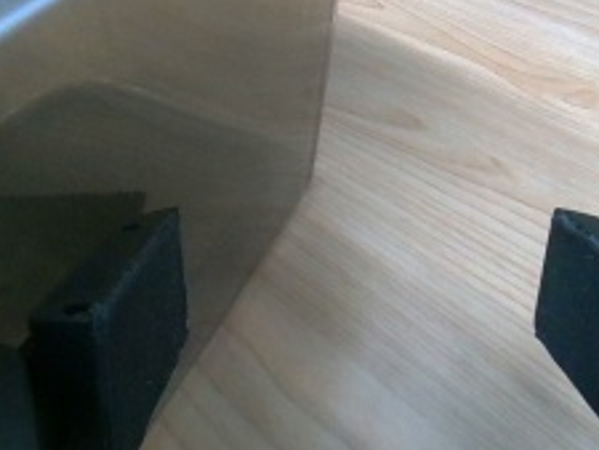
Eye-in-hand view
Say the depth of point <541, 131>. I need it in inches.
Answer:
8.6
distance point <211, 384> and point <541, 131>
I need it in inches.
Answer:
6.0
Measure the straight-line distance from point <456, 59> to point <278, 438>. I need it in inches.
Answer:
7.1
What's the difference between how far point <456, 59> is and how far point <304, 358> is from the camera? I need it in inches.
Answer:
3.7
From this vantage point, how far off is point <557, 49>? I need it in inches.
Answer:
10.1
